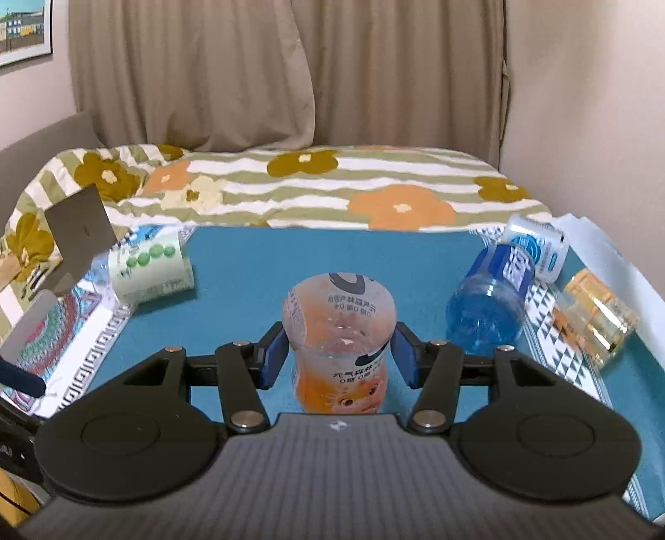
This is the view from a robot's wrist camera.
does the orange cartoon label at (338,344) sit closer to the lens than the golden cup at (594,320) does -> Yes
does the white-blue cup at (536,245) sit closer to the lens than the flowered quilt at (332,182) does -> Yes
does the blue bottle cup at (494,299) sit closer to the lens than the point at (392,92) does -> Yes
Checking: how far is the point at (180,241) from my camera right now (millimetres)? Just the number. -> 289
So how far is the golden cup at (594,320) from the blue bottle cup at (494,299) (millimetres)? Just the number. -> 107
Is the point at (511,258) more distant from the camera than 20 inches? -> No
